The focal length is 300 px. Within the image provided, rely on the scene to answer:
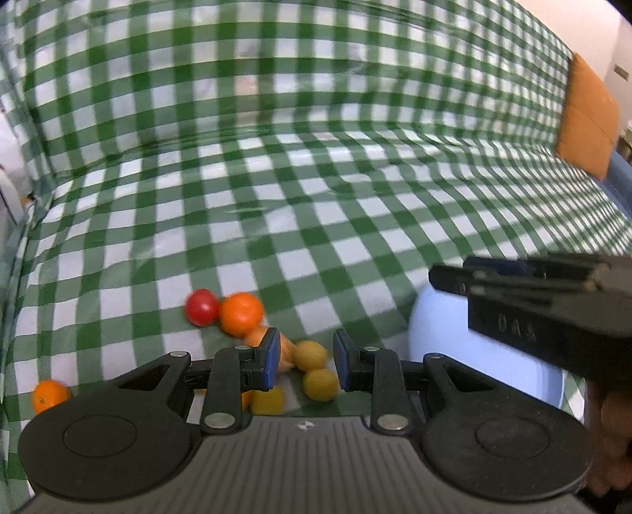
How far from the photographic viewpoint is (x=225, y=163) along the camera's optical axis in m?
0.370

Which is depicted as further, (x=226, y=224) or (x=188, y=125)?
(x=188, y=125)

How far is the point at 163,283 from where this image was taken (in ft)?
0.827

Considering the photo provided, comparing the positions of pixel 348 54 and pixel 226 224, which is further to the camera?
pixel 348 54

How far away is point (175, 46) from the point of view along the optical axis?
28.0 cm

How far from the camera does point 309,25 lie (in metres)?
0.330

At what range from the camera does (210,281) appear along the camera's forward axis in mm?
263

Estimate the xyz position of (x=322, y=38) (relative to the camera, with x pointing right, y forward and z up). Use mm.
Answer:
(22, 350, 343)

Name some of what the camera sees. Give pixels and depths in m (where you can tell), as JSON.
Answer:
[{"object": "red tomato", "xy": [202, 307], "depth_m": 0.225}, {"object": "pale blue plate", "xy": [442, 336], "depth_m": 0.250}, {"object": "orange cushion", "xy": [587, 119]}, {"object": "lone orange", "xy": [49, 395]}]

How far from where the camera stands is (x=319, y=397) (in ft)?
0.654

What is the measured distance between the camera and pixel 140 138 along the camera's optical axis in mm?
346

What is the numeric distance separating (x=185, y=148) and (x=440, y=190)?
15.18 inches

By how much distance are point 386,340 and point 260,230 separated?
167mm

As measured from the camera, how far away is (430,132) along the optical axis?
0.521 meters

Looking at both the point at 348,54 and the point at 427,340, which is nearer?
the point at 427,340

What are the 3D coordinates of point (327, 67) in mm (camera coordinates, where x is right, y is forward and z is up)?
(30, 385, 307)

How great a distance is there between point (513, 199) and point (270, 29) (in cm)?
49.5

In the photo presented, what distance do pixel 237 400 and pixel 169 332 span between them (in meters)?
0.187
